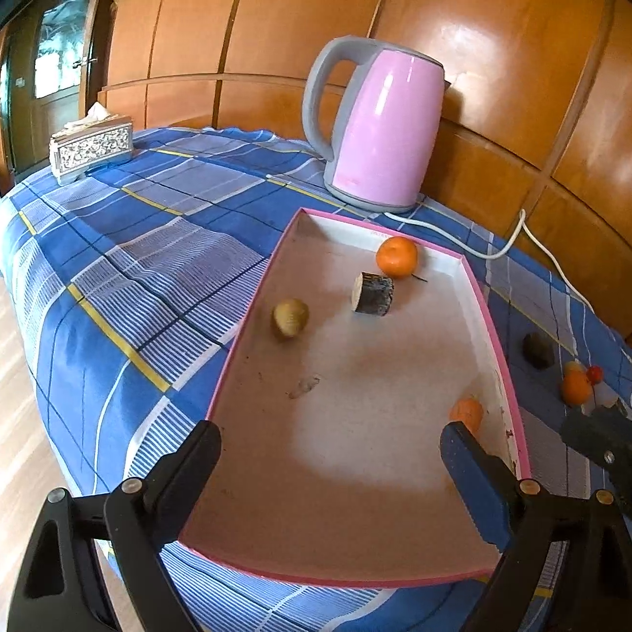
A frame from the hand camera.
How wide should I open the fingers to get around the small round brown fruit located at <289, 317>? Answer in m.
Around 0.025 meters.

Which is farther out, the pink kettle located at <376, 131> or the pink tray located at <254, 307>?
The pink kettle.

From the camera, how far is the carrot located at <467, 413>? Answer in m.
Around 0.173 meters.

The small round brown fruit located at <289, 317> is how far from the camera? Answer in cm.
Around 19.1 centimeters.

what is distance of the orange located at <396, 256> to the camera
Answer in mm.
Around 257 millimeters.

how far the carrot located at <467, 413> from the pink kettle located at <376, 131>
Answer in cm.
Around 32.7 centimeters.

